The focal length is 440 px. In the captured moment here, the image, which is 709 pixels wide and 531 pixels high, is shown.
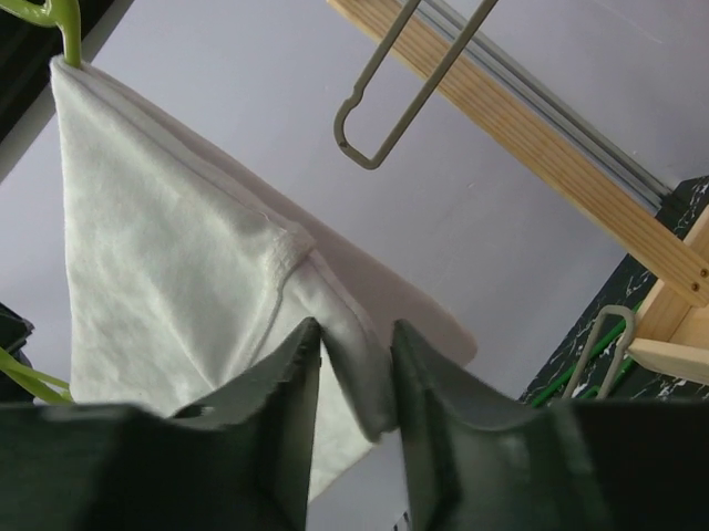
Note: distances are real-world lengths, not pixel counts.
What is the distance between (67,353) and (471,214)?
0.747m

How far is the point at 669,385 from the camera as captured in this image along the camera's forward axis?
0.491 m

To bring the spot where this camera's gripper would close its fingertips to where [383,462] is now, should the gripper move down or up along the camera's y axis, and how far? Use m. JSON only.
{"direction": "down", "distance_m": 0.330}

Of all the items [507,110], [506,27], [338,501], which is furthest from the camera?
[338,501]

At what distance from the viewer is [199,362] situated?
0.188 meters

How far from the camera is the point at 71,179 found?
0.640 ft

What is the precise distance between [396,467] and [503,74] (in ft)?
2.384

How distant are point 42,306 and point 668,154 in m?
1.076

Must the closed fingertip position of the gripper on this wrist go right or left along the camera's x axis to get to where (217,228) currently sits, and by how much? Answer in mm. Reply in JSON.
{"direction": "left", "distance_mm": 51}

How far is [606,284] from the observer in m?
0.726

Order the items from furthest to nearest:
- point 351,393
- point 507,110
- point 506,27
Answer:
1. point 506,27
2. point 507,110
3. point 351,393

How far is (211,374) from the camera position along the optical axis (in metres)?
0.188

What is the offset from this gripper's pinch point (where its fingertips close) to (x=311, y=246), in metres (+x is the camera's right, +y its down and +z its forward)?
(-0.015, -0.028, 0.004)

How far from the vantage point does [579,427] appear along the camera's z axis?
0.033 meters

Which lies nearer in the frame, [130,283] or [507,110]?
[130,283]

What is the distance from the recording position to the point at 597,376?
60.1cm

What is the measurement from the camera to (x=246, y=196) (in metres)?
0.164

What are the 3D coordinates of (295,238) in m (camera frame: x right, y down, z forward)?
(-0.022, -0.011, 0.151)

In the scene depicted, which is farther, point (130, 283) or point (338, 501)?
point (338, 501)

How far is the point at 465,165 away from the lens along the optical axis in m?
0.772

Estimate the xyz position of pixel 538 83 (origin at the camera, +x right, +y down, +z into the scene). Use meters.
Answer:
(0.312, -0.324, 0.746)

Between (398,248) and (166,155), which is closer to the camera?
(166,155)

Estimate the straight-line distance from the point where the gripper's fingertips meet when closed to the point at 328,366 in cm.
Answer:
1.7

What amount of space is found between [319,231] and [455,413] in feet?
0.355

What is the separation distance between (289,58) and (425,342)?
75.2cm

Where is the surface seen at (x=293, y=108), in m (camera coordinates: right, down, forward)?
(-0.114, -0.280, 0.750)

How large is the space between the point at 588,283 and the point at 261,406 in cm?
81.7
